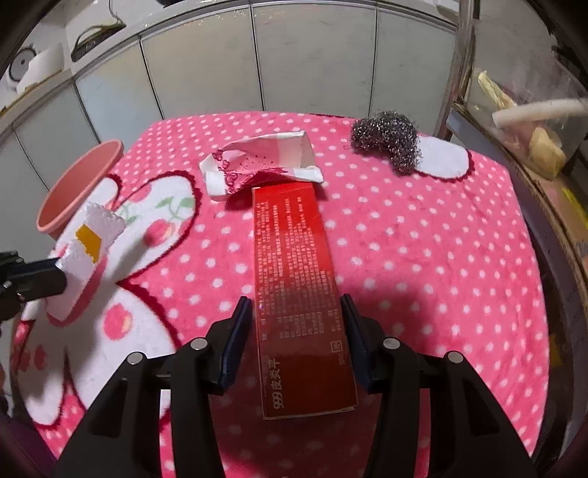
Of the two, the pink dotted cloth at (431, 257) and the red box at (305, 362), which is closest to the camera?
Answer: red box
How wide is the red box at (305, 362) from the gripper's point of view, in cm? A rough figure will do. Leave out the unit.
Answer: 4
